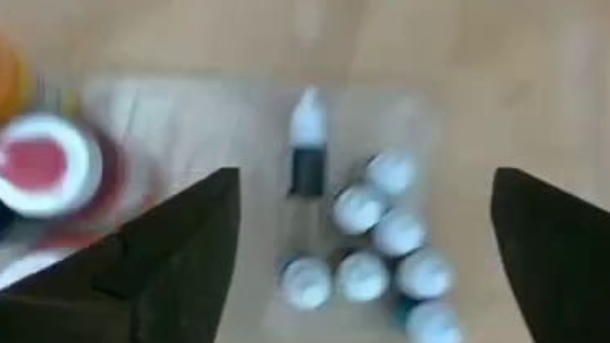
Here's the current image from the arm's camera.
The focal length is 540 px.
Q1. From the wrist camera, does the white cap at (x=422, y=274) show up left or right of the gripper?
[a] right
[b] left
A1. [a]

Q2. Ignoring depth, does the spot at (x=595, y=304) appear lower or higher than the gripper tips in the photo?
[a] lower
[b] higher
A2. [a]

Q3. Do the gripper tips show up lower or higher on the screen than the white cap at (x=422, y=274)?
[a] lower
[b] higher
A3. [b]

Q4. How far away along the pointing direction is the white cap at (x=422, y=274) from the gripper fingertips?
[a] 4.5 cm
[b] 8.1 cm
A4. [b]

